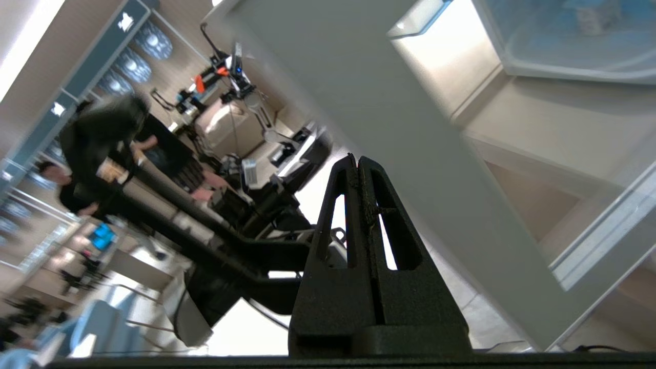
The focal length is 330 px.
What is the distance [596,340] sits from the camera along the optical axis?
1.071m

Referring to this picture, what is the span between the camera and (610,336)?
3.465 ft

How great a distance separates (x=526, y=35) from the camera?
2.038ft

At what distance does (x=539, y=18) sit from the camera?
61.4 centimetres
